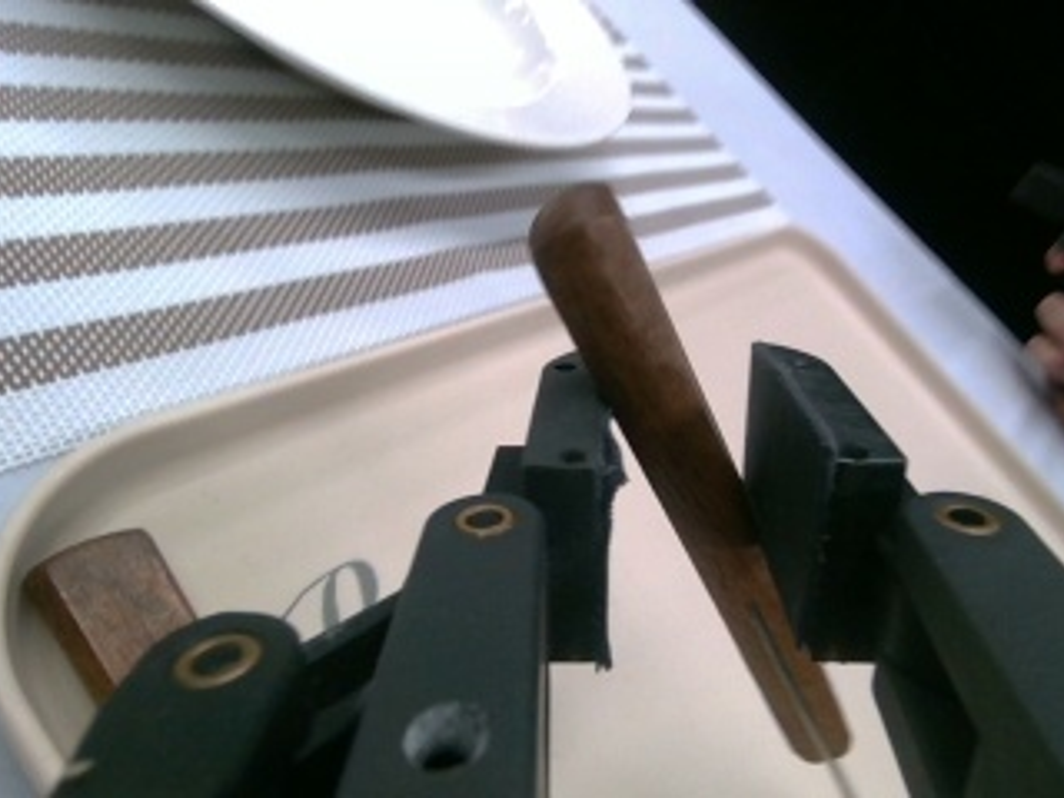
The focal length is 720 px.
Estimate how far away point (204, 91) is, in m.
0.201
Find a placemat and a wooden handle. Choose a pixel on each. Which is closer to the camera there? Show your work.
Placemat: at (187, 227), depth: about 17.0 cm
Wooden handle: at (603, 290), depth: about 8.8 cm
Depths: 8.8 < 17.0
Closer to the camera: wooden handle
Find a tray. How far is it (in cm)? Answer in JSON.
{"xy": [284, 480], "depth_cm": 14.3}
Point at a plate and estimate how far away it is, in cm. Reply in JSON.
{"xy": [493, 68], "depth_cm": 29.6}
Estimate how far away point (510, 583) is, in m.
0.063
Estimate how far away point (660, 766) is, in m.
0.156
